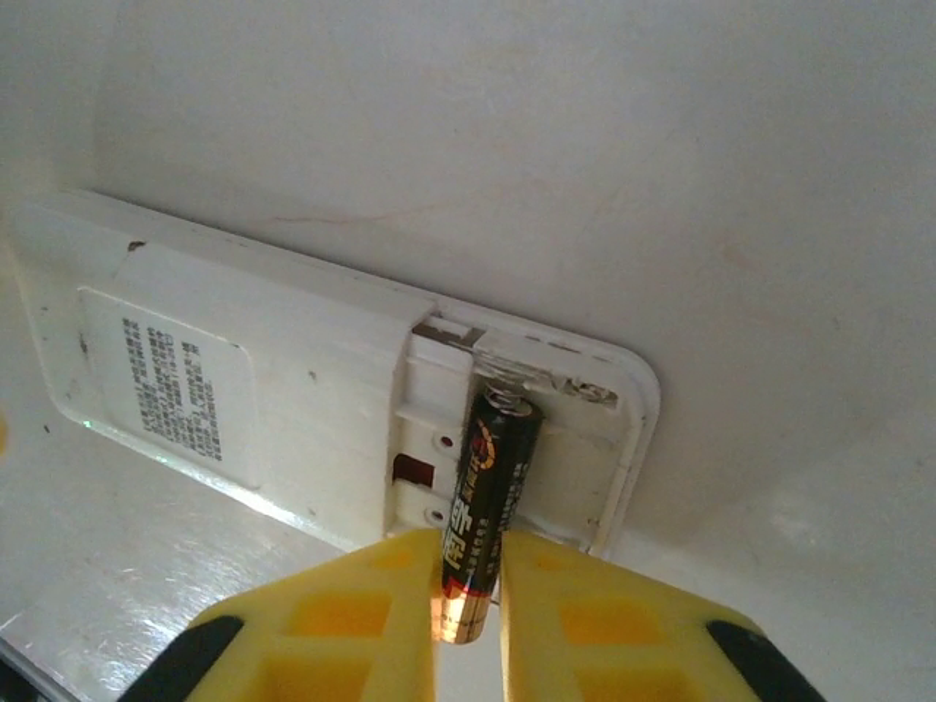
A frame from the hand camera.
If this photo were mirrored left-to-right, would the remote then appear to the right of the battery at (490,505)?
Answer:
yes
Would swinging the camera right bring the remote closer to the middle of the image?
Answer:
no
